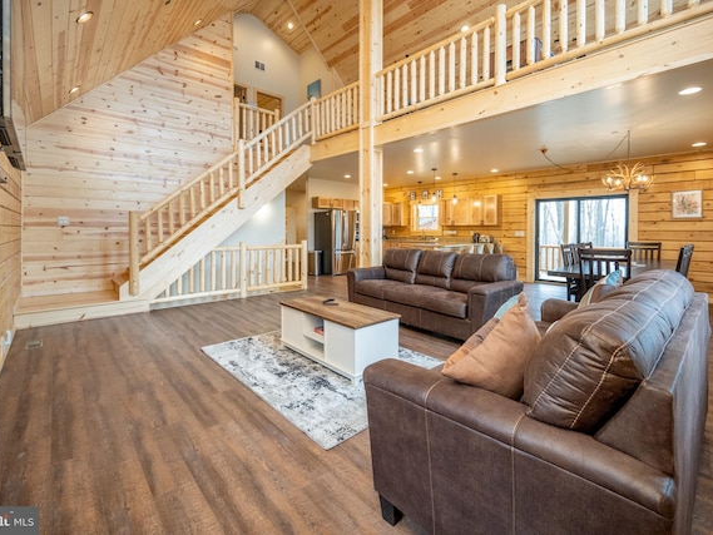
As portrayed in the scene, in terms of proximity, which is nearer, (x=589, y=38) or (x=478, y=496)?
(x=478, y=496)

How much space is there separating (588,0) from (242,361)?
7.04 metres

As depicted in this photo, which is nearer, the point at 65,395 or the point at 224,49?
the point at 65,395

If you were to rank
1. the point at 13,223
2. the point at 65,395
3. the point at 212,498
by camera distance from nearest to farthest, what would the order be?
the point at 212,498 → the point at 65,395 → the point at 13,223

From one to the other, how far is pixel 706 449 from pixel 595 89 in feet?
9.78

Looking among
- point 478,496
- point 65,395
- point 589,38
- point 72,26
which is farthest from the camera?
point 589,38

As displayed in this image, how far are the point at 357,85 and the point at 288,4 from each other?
147 inches

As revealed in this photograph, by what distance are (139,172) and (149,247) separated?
63.2 inches

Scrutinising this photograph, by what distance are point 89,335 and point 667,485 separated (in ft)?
16.2

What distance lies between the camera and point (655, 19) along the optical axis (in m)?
2.96

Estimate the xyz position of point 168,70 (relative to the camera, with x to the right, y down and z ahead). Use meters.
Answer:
(-3.26, -3.41, 6.31)

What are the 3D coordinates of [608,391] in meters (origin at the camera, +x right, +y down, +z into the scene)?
(0.67, 0.33, 0.98)

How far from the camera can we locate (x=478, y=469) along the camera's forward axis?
1146mm

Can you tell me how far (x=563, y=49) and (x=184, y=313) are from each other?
5.37 meters

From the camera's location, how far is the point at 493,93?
408 cm

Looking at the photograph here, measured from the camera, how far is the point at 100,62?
4638 mm

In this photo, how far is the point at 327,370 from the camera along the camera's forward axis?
3.09m

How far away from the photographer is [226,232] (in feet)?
19.0

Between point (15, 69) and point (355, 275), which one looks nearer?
point (15, 69)

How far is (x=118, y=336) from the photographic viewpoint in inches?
159

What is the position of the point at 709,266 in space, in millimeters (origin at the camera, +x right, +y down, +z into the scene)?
(5692, -21, 5943)

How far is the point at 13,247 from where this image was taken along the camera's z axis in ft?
14.0

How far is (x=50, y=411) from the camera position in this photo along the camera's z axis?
95.0 inches
